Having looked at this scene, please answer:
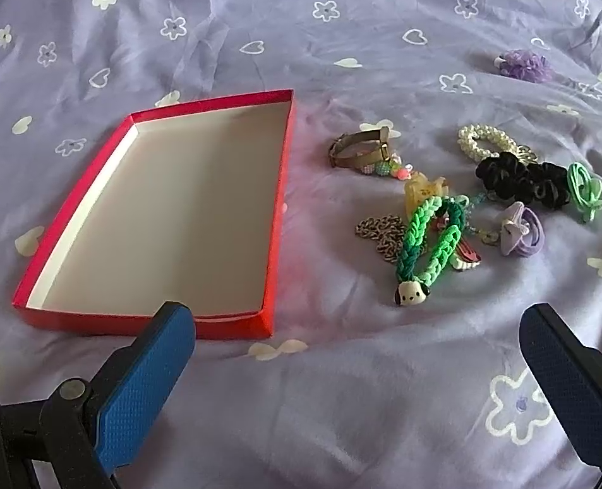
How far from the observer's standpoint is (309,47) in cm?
49.9

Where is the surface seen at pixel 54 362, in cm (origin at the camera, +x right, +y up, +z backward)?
(-17.5, -8.7, -22.6)

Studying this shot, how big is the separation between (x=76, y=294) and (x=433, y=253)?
0.275 meters

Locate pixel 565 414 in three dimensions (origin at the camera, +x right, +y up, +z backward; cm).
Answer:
(6.1, -4.4, -7.2)

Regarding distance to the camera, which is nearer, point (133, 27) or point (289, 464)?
point (289, 464)

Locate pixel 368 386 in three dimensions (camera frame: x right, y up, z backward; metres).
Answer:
(0.031, -0.069, -0.178)

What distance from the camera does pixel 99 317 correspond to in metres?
0.227

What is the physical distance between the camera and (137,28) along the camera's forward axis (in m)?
0.507

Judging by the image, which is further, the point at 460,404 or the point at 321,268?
the point at 321,268

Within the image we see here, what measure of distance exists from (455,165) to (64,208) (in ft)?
1.211

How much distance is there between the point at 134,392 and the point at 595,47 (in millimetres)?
806

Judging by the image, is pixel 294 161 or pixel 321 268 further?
pixel 294 161

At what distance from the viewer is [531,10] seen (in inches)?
19.87

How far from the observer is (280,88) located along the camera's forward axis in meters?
0.448

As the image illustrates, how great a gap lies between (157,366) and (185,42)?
1.851ft

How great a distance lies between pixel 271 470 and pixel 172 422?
4.9cm

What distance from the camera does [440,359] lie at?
18.4 centimetres

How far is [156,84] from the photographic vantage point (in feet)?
1.618

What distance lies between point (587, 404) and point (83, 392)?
0.108 meters

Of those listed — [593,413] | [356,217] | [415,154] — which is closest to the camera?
[593,413]

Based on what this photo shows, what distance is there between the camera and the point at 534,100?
0.395 metres

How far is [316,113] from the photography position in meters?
0.411

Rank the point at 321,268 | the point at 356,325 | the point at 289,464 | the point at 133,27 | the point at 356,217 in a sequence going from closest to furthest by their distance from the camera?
the point at 289,464 < the point at 356,325 < the point at 321,268 < the point at 356,217 < the point at 133,27
